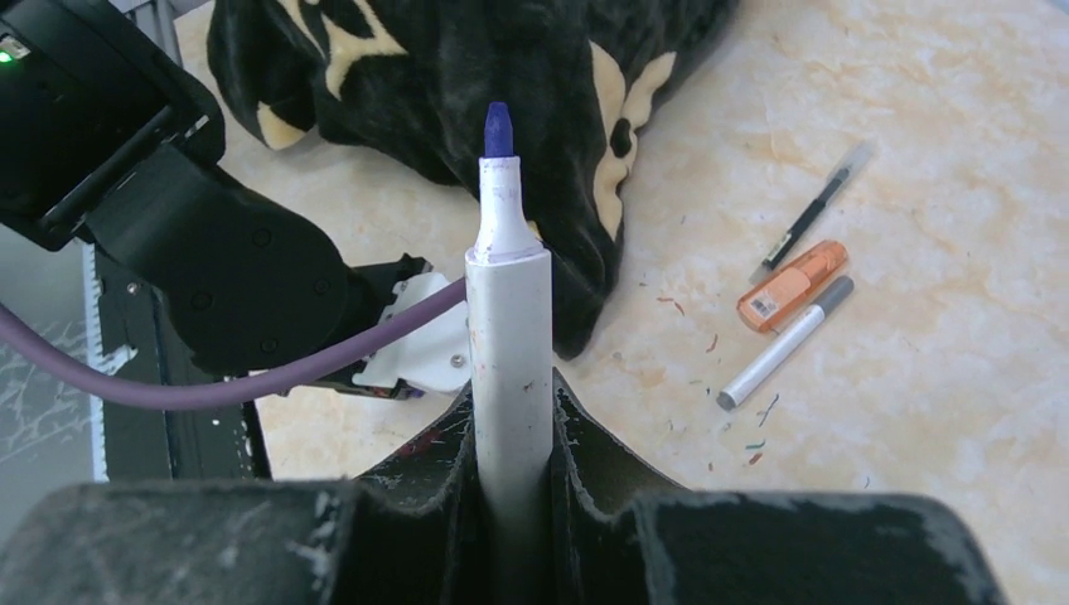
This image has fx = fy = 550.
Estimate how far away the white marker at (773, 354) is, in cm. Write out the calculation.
Actual size ≈ 12.3 cm
Edges: (721, 407), (850, 279)
Size in the image = √((850 − 721)² + (407 − 279)²) = 182 px
Depth = focal length × actual size / size in the image = 550 × 12.3 / 182 = 37.2 cm
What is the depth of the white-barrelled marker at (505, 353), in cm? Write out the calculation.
Actual size ≈ 1.2 cm
Edges: (470, 353), (550, 353)
Size in the image = 550 − 470 = 80 px
Depth = focal length × actual size / size in the image = 550 × 1.2 / 80 = 8.2 cm
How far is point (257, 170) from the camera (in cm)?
52.8
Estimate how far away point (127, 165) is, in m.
0.20
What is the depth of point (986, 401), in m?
0.32
